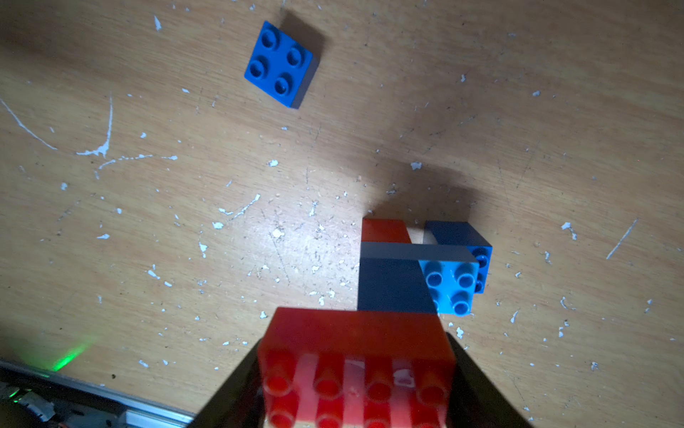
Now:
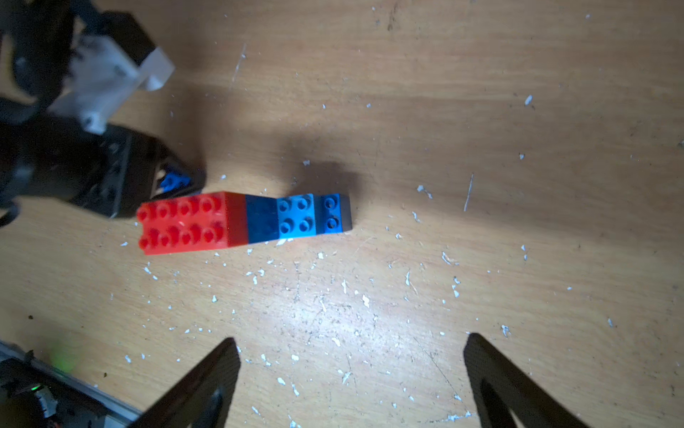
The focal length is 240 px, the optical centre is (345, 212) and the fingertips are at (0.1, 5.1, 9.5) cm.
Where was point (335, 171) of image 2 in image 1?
[457, 185]
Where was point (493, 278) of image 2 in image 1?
[604, 324]
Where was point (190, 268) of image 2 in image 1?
[224, 279]
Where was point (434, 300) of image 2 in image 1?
[535, 337]
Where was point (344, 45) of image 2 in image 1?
out of view
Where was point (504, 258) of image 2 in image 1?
[625, 308]
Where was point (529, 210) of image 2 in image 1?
[678, 266]
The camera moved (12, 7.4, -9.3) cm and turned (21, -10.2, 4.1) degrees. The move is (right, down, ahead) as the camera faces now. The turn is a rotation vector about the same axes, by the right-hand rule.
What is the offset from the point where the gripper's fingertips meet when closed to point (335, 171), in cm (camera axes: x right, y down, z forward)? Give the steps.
In image 1: (457, 185)
Lens distortion: small
Corrected for the turn = (457, 185) rotated by (-21, 10.2, -4.1) degrees = (519, 266)
Parallax in x = 519 - 335 = 184 px
Pixels from centre = 519 - 345 = 174 px
Depth = (focal length * move right - pixels from centre * move ahead) / parallax = (240 * 12 - 174 * (-9.3)) / 184 = (2880 - (-1618.2)) / 184 = 4498.2 / 184 = 24.4 cm
Right of the camera ~ -1.1 cm
Down from the camera ~ -3.9 cm
From the fingertips = (right, down, depth) - fingertips = (-1.1, -3.9, 24.4) - (0.1, 5.1, 9.5) = (-1.2, -9.0, 14.9) cm
Is that point where the fingertips would close? no
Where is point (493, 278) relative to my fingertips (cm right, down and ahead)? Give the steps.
In image 1: (604, 324)
Lens distortion: small
Corrected for the turn = (604, 324) rotated by (-21, 10.2, -4.1) degrees = (871, 493)
Parallax in x = 871 - 493 = 378 px
Pixels from centre = 871 - 345 = 526 px
Depth = (focal length * move right - pixels from centre * move ahead) / parallax = (240 * 12 - 526 * (-9.3)) / 378 = (2880 - (-4891.8)) / 378 = 7771.8 / 378 = 20.6 cm
Right of the camera ~ 12.7 cm
Down from the camera ~ 5.2 cm
From the fingertips = (right, down, depth) - fingertips = (12.7, 5.2, 20.6) - (0.1, 5.1, 9.5) = (12.6, 0.1, 11.1) cm
Is that point where the fingertips would close? no
